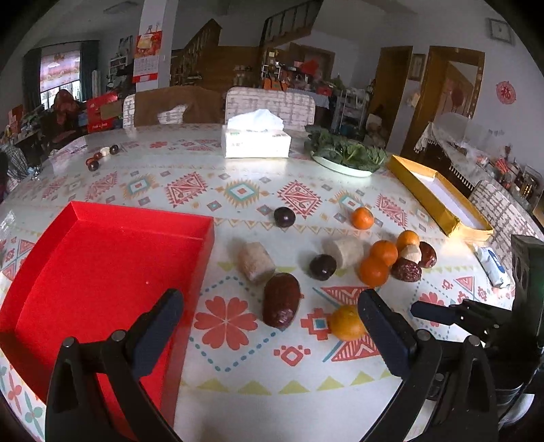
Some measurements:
> What's the camera's distance to the red date at (282, 299), in m? Leave out the unit.
0.16
> Give the depth of the surface at (421, 88) relative to the camera. Answer in m. Leave out the unit.
1.70
> depth of the surface at (130, 129)
Answer in m. Leave out the unit.
0.57
